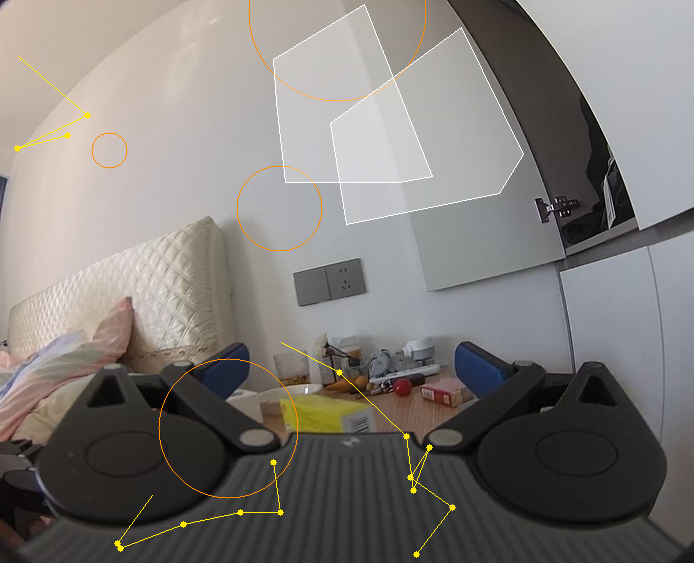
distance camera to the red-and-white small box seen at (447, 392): 400 millimeters
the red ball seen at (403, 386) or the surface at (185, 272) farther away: the surface at (185, 272)
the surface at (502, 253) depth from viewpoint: 688 millimeters
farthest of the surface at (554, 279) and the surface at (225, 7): the surface at (225, 7)
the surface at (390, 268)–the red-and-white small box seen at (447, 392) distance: 406 millimeters
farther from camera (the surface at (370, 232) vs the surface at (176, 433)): the surface at (370, 232)
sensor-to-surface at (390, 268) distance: 768 millimeters
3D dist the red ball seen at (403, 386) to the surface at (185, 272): 598 millimeters
